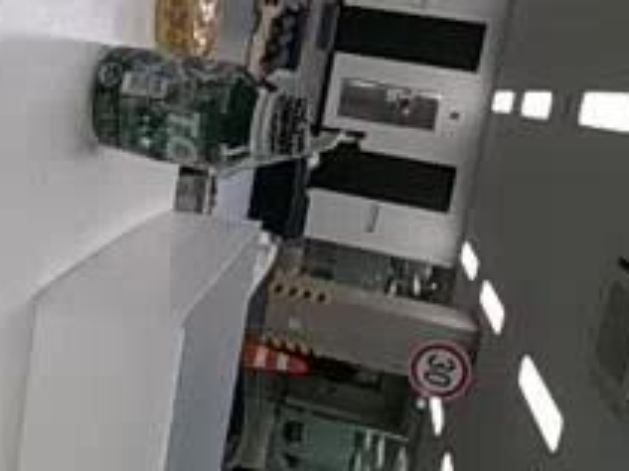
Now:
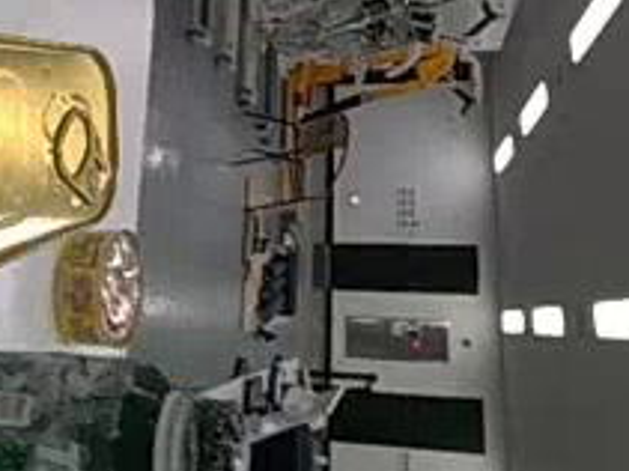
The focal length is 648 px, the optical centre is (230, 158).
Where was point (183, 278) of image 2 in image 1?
hidden
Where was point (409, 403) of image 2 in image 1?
[389, 163]
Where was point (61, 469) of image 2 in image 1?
[185, 130]
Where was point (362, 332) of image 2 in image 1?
[357, 94]
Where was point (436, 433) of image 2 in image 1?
[408, 191]
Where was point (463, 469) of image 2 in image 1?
[425, 223]
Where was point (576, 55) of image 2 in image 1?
out of view
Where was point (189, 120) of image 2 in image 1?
out of view
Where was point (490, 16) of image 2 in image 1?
out of view
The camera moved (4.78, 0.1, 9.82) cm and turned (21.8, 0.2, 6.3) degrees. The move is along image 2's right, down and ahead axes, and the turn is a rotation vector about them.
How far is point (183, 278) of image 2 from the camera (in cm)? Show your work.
In image 1: hidden, so can't triangulate
Depth ≈ 336.5 cm
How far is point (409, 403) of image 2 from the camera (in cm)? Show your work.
In image 1: (389, 163)
Lens distortion: small
Corrected for the turn = (389, 163) rotated by (-21.8, -0.2, -6.3) degrees = (412, 403)
Disparity in x = 412 − 409 = 3 px, too small to triangulate
Depth ≈ 796.4 cm
